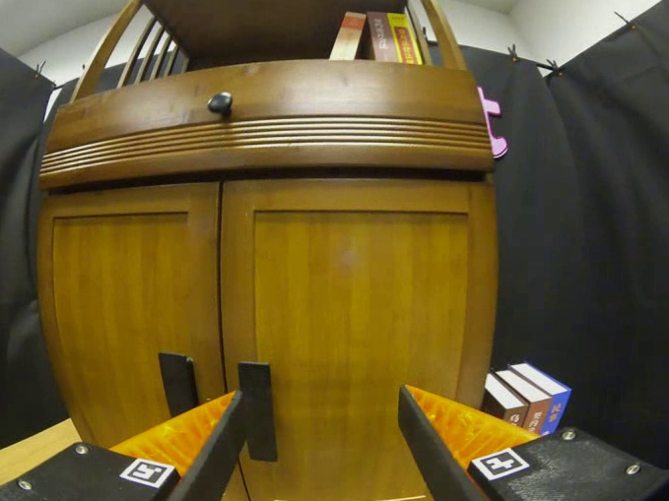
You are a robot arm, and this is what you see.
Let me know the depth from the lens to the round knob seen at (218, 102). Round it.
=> 10 inches.
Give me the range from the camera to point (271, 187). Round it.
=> 11 inches or so.
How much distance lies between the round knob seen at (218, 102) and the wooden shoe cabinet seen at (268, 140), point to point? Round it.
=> Around 3 inches.
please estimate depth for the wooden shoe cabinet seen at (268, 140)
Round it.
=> Somewhere near 11 inches.
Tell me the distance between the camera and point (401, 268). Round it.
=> Close to 12 inches.
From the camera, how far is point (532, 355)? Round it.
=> 30 inches, roughly.
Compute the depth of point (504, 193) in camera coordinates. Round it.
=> Maybe 32 inches.
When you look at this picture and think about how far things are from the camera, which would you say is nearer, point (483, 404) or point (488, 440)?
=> That would be point (488, 440).
